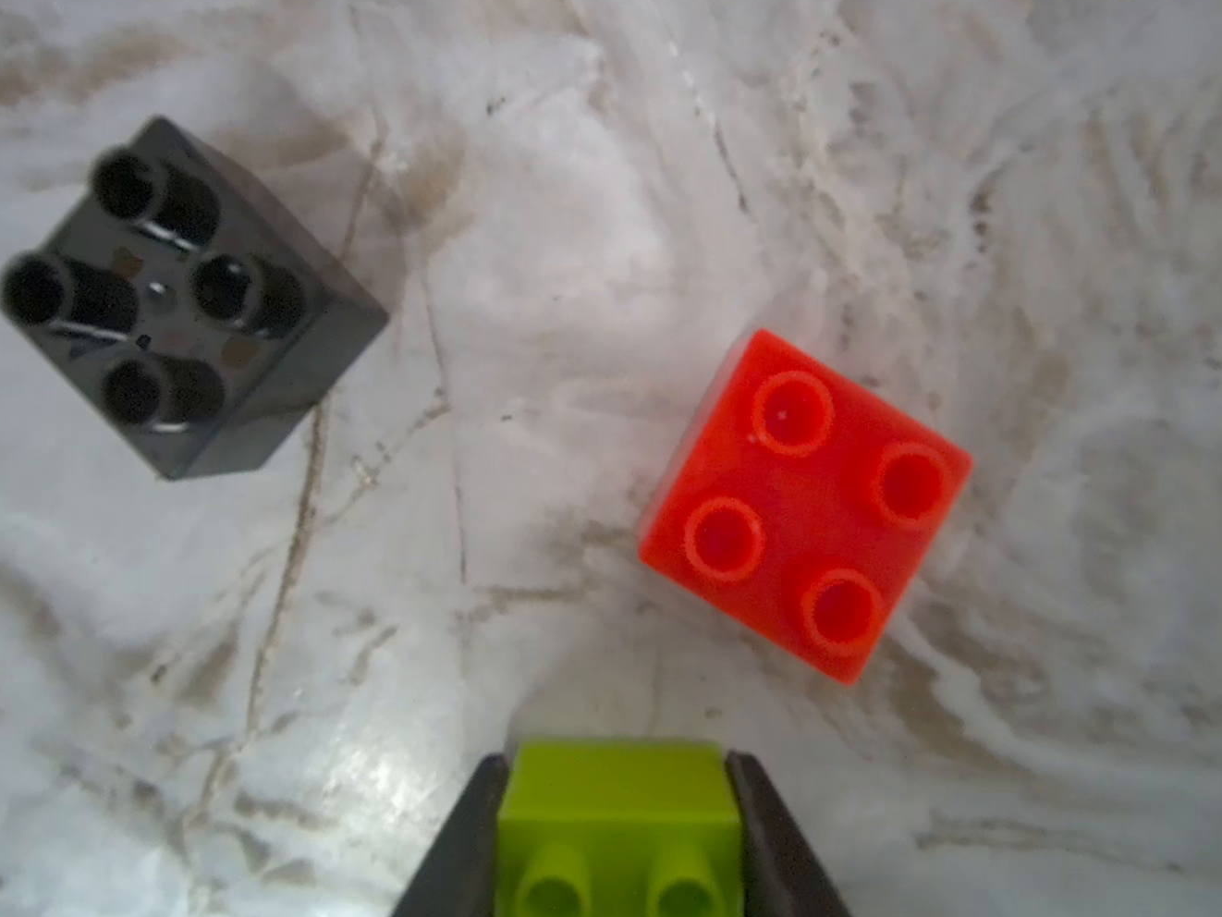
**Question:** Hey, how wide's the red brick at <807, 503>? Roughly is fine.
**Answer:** It measures about 0.03 m.

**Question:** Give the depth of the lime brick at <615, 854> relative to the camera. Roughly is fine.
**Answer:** It's about 0.08 m away.

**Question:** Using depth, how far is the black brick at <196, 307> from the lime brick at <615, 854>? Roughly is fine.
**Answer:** That's roughly 0.08 m.

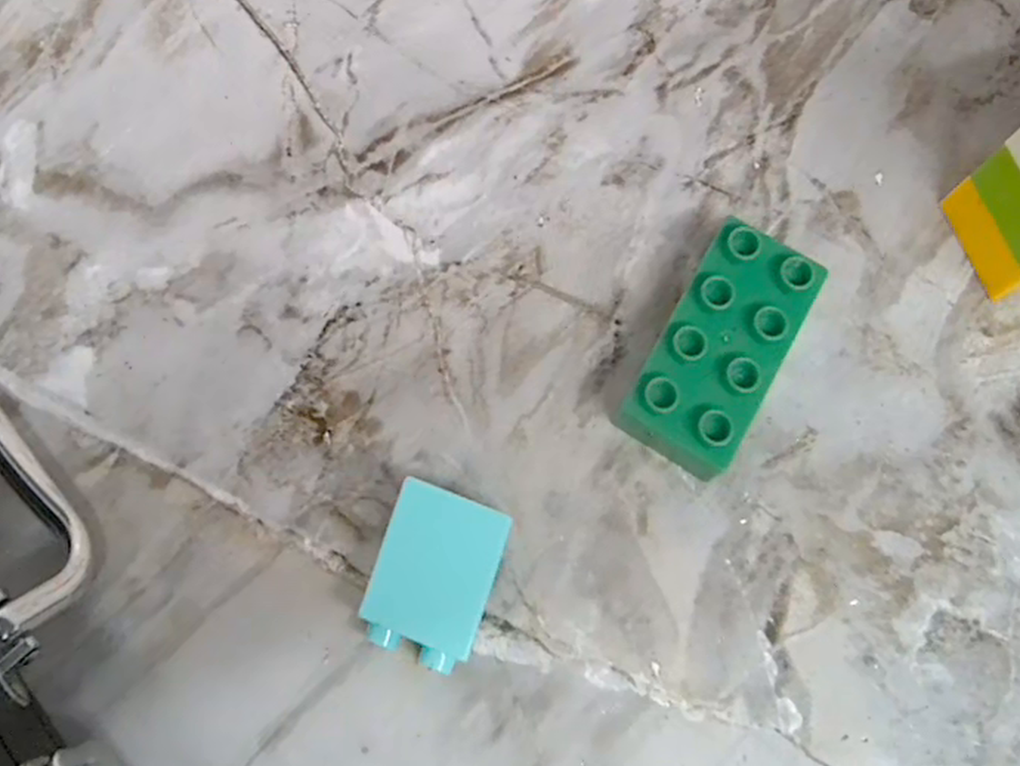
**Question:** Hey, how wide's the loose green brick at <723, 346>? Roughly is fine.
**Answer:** It measures about 0.03 m.

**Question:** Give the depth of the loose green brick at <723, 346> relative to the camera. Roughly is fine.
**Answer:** It's about 0.28 m away.

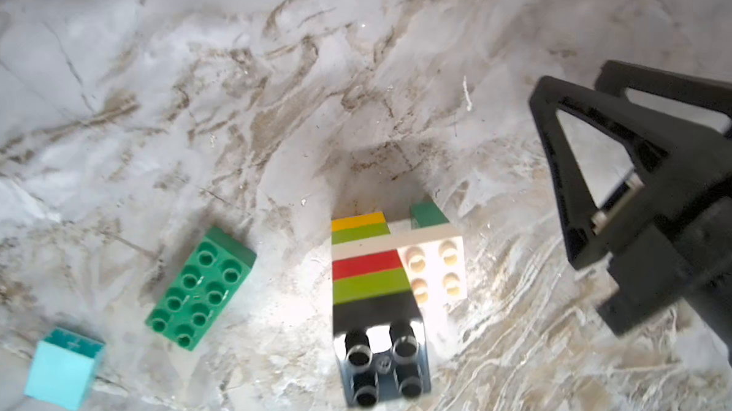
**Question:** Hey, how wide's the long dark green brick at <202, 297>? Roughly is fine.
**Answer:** It measures about 0.03 m.

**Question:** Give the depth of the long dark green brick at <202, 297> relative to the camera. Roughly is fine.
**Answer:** It's about 0.24 m away.

